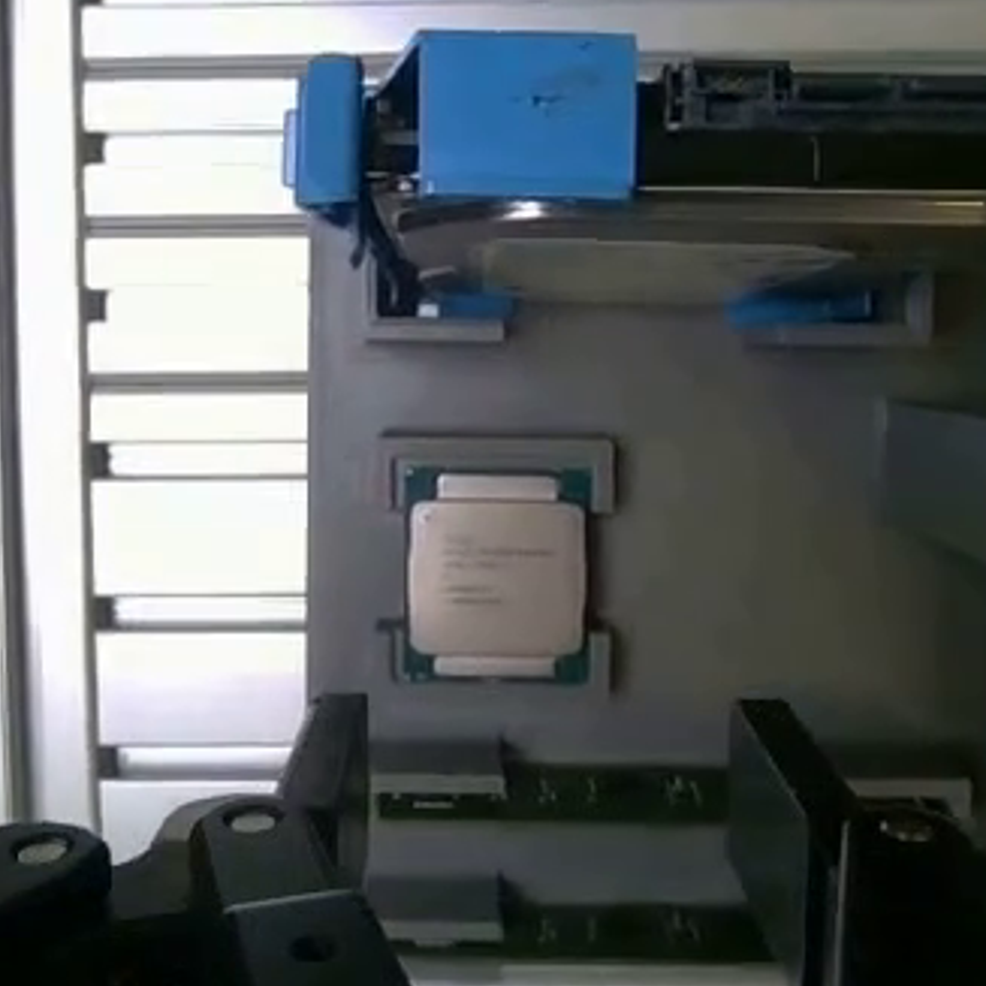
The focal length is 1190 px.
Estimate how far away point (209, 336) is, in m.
0.30
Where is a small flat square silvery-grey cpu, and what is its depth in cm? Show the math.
Location: (496, 586)
Endpoints: (408, 587), (586, 587)
Size in pixels = 586 - 408 = 178 px
Physical size ≈ 4.3 cm
Distance from the camera = focal length * physical size / size in pixels = 1190 * 4.3 / 178 = 28.7 cm
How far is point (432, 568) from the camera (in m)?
0.28
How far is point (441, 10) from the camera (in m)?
0.30
